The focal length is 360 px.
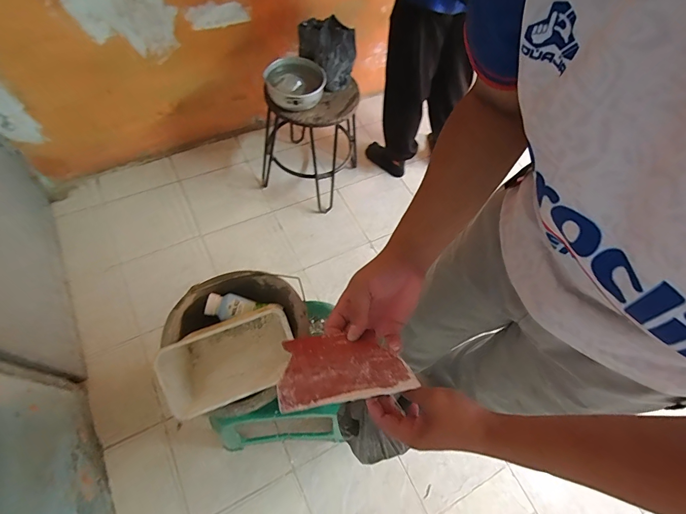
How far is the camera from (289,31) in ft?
4.869

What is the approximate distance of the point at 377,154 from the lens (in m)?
1.790

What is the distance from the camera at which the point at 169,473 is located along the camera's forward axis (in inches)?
42.48

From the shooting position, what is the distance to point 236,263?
4.808ft

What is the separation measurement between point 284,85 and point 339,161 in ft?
1.246

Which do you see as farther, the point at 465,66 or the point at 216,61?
the point at 216,61

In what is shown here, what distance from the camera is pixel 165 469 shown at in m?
1.082

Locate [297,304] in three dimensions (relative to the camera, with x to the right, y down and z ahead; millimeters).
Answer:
(-88, 91, 697)

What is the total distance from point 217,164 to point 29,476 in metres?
1.347

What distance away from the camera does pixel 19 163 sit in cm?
150.7

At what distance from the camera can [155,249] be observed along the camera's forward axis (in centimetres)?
150.0

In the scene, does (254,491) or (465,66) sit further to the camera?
(465,66)

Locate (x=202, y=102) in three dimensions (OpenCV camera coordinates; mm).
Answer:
(-633, -698, 1643)

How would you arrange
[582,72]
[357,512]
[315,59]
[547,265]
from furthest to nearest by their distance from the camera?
[315,59] > [357,512] > [547,265] > [582,72]

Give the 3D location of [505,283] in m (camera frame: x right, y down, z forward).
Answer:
(0.246, 0.040, 0.551)

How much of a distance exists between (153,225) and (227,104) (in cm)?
65.3

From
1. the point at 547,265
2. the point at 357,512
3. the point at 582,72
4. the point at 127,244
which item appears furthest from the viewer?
the point at 127,244

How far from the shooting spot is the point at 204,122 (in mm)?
1724

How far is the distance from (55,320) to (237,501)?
0.853 meters

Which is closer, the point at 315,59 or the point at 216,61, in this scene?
the point at 315,59

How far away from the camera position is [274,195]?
5.474 feet

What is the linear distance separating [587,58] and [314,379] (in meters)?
0.319

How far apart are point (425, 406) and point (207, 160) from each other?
1.679 metres
